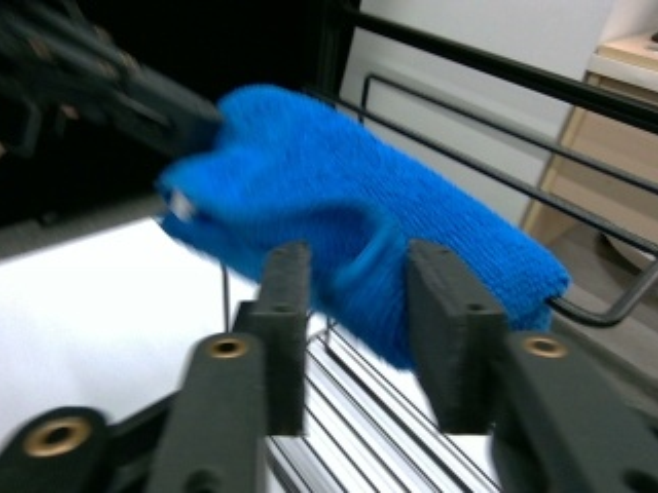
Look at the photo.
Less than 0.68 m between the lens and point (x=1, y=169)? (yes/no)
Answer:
No
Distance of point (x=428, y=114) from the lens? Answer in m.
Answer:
1.61 m
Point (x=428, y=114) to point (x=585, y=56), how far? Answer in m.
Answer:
0.54 m
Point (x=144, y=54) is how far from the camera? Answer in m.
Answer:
1.29 m
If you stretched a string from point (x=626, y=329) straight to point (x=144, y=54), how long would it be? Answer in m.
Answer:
1.68 m
